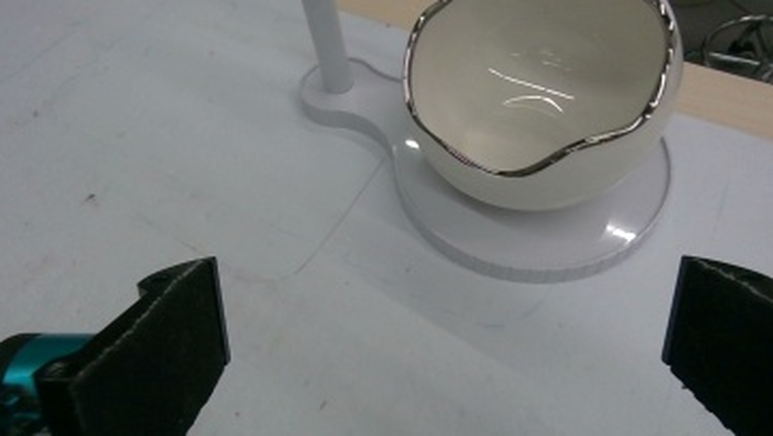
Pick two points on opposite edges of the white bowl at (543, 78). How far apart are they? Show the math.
Real span ≈ 12.0 cm
Edge pixels: (408, 104), (671, 104)
Span in pixels = 671 - 408 = 263 px
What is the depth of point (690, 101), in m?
0.33
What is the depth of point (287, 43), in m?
0.38
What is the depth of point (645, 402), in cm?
22.4
